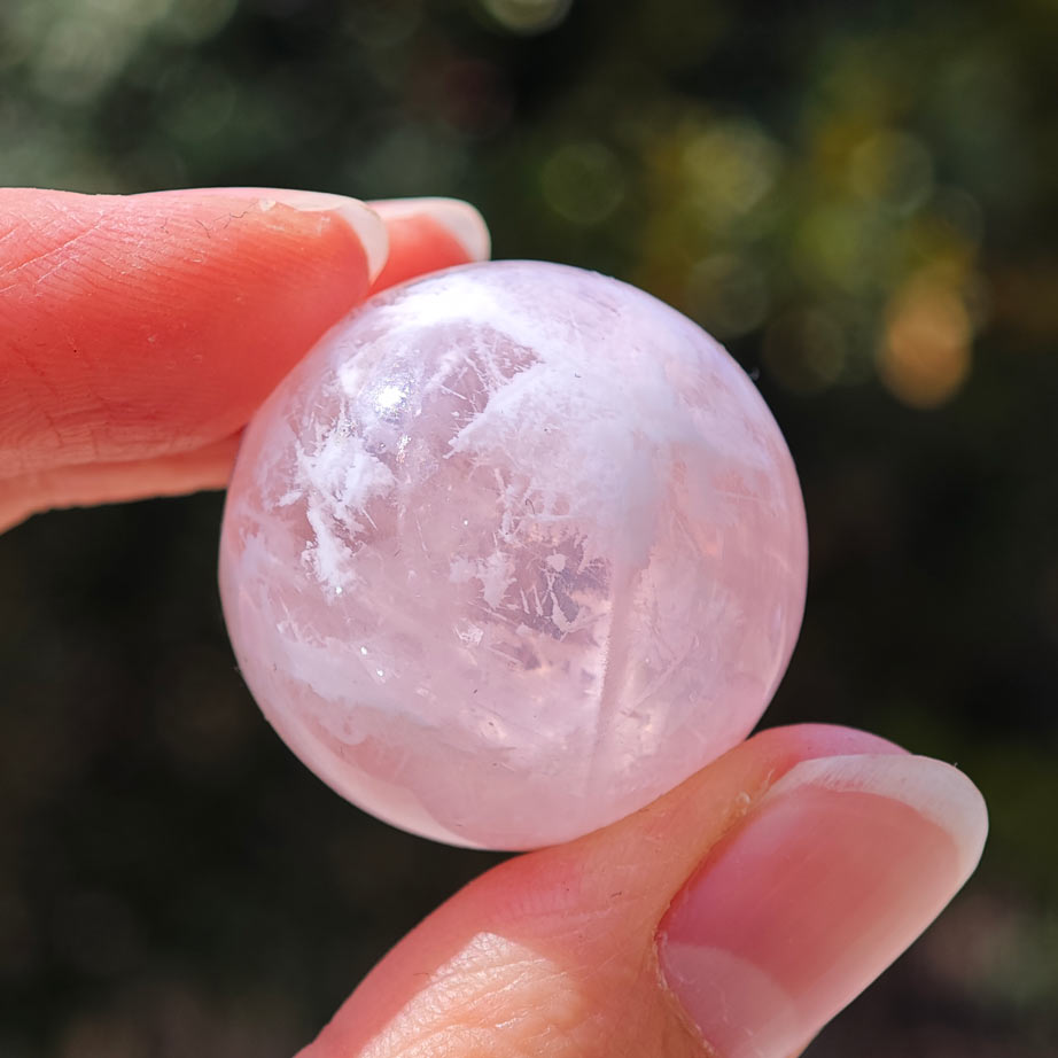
Query: How wide does the hand have to open to take the polished stone sphere located at column 514, row 555 in m? Number only.
Result: 0.030
Query: From where this photo was taken, how far away is the polished stone sphere located at column 514, row 555 in m? Number only.
Result: 0.089
